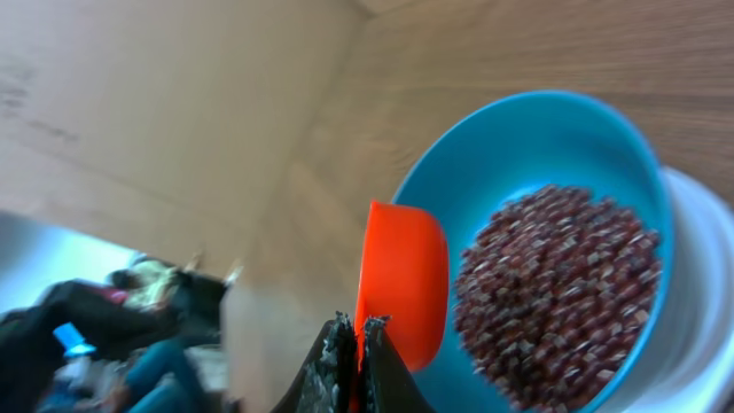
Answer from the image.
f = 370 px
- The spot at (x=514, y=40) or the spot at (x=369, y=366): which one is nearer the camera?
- The spot at (x=369, y=366).
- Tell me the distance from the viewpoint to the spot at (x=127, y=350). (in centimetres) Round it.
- 27 cm.
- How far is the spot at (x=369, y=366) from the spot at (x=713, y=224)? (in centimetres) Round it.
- 18 cm.
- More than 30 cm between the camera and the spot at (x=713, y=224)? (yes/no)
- No.
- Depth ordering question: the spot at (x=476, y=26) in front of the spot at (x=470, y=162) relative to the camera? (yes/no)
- No.
